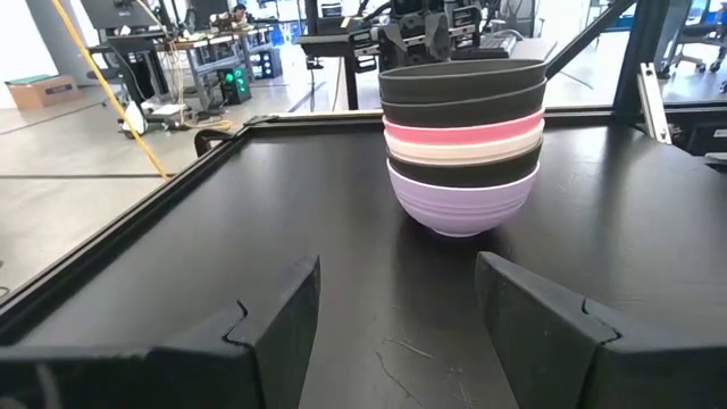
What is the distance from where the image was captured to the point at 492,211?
0.33 metres

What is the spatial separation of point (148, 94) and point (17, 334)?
5075mm

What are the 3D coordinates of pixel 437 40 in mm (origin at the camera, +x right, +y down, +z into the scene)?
(99, -231, 504)

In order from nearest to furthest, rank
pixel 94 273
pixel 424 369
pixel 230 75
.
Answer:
pixel 424 369 < pixel 94 273 < pixel 230 75

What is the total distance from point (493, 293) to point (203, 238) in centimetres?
40.7

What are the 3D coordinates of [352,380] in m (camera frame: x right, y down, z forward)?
(-0.009, 0.119, 0.252)

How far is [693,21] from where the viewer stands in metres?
4.51

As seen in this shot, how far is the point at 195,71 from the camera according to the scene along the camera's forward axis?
4.47 meters

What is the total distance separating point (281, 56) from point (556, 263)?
621.8 centimetres

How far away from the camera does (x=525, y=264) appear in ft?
1.13

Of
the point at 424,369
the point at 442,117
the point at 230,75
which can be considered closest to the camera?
the point at 424,369

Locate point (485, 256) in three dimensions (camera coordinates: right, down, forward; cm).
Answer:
(3.4, 1.4, 10.5)

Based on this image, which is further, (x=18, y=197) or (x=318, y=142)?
(x=18, y=197)

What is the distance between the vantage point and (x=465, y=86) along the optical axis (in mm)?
282

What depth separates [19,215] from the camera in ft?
8.28

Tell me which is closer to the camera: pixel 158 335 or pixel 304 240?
pixel 158 335

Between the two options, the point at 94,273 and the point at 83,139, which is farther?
the point at 83,139

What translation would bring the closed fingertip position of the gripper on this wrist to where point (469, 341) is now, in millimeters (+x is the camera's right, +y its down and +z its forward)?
(67, 80, 163)

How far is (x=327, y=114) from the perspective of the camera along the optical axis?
816mm

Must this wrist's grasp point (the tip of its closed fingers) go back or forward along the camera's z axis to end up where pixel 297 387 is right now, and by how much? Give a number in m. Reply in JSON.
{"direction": "back", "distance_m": 0.026}

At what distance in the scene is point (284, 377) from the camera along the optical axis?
2.88 inches

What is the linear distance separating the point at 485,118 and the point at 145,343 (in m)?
0.33

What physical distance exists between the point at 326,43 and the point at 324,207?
3.046 ft

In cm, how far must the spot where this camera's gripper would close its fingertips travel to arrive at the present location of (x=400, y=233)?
29.9

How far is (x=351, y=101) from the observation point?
2.00 m

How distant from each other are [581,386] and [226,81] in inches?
214.79

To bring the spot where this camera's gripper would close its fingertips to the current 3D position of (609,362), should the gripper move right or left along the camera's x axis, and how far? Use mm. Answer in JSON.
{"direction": "right", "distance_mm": 27}
